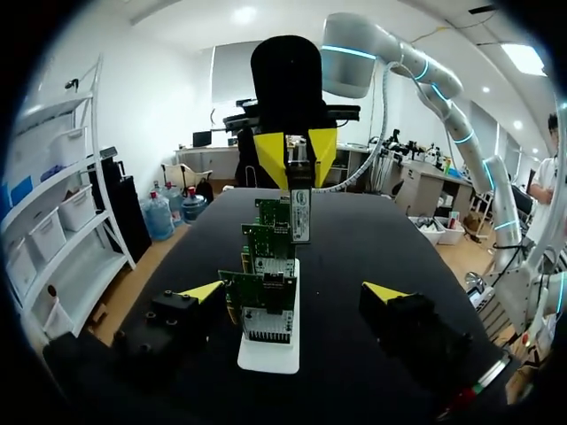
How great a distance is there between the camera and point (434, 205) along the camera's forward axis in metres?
1.685

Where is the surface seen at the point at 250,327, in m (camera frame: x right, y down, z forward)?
(-0.044, 0.116, 0.167)

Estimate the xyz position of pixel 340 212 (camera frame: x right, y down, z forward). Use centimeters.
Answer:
(15.4, -1.4, 58.1)

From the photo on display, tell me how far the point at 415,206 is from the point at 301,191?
2.050m

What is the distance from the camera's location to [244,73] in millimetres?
2276

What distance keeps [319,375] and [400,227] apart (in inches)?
19.00

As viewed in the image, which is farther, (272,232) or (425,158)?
(425,158)

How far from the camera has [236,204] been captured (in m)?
0.600

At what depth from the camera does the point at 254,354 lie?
19.3cm

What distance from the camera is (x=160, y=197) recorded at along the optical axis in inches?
58.34

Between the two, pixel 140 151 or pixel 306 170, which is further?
pixel 140 151

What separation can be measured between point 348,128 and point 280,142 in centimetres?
295.5

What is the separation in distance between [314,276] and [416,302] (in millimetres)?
284

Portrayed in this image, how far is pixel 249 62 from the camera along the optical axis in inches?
85.65

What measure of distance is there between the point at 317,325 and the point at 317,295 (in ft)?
0.200

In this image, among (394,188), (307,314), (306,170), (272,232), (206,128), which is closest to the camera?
(306,170)

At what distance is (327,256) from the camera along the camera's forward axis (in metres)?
0.393

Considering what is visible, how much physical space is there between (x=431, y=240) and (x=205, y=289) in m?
2.127

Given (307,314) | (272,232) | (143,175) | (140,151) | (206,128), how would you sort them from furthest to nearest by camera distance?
1. (206,128)
2. (143,175)
3. (140,151)
4. (307,314)
5. (272,232)

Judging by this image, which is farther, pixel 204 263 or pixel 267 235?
pixel 204 263

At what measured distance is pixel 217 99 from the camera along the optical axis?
248.0cm

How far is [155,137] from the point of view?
5.835ft

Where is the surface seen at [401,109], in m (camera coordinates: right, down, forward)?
(1.790, -1.756, 2.292)
